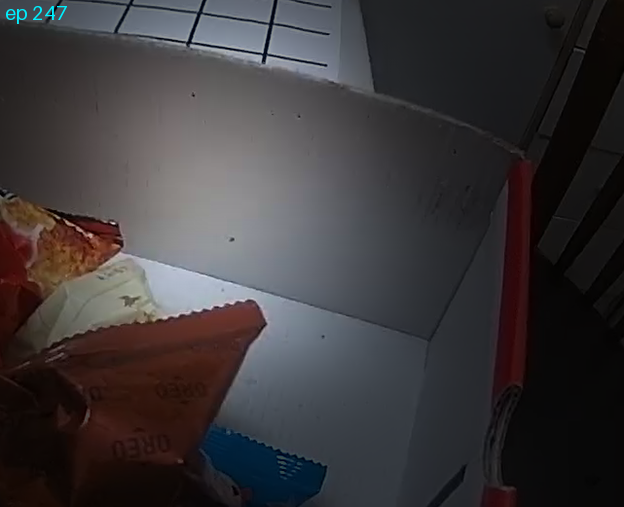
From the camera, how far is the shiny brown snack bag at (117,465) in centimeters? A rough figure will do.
About 12 cm
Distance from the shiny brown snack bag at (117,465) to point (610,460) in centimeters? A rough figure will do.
About 67 cm
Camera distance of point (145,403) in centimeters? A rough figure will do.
About 13 cm
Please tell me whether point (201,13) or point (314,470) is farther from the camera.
Point (201,13)
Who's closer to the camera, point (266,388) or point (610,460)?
Point (266,388)
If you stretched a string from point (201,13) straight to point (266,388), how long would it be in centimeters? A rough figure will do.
About 29 cm
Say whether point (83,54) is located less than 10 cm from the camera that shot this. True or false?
False
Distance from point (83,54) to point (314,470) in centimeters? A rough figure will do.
About 17 cm
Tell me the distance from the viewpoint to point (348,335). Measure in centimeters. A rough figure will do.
About 31 cm
